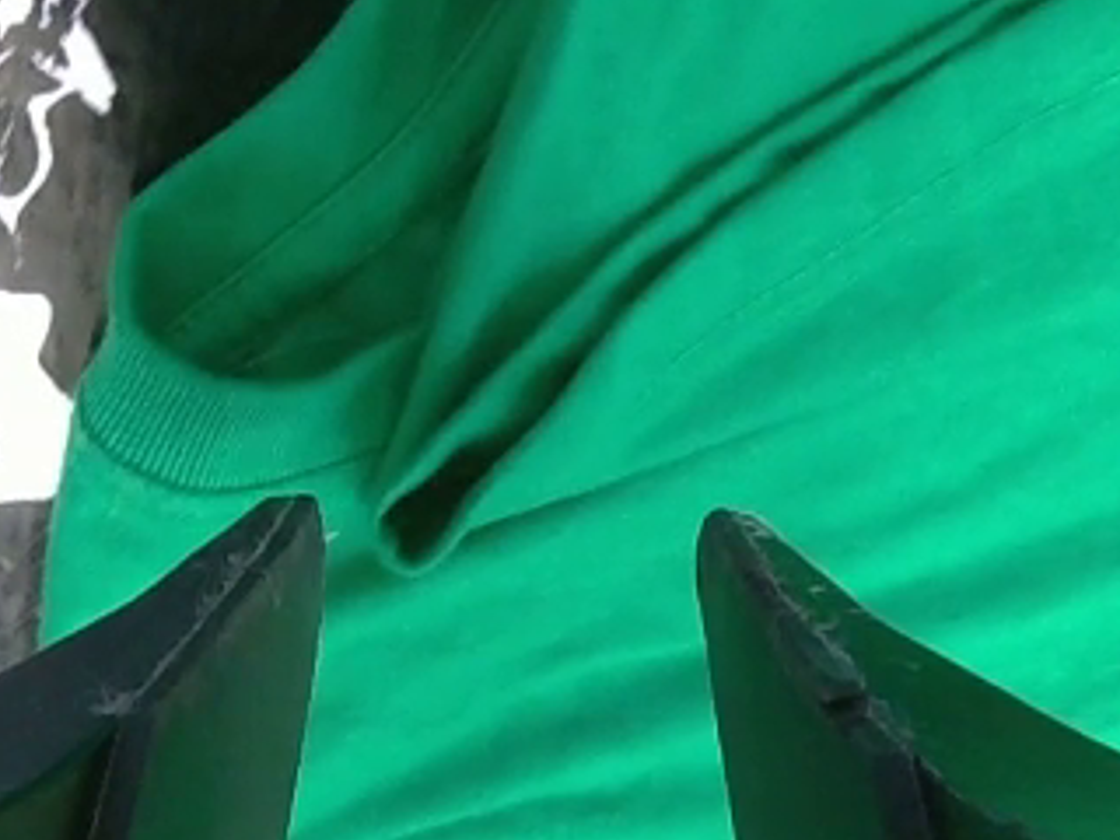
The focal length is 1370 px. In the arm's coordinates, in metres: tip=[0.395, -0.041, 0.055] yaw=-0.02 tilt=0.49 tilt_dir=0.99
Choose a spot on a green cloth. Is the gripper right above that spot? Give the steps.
Green cloth: at (978, 85)
Where the gripper would land: (460, 438)
Offset right in the picture: about 0.071 m
Offset up in the picture: about 0.038 m
Picture right, in the arm's axes = (cos(yaw), sin(yaw)) = (cos(-0.02), sin(-0.02)) = (1.000, -0.020)
Picture up, in the arm's axes = (-sin(yaw), cos(yaw)) = (0.020, 1.000)
Move = offset right * picture right + offset up * picture up = 0.071 * (1.000, -0.020) + 0.038 * (0.020, 1.000) = (0.072, 0.037) m
Target = tip + move = (0.395, -0.041) + (0.072, 0.037) = (0.467, -0.004) m
Distance to move = sqrt(0.072^2 + 0.037^2) = 0.081 m
Lined up (within 0.02 m)? 0.081 >= 0.02, so no
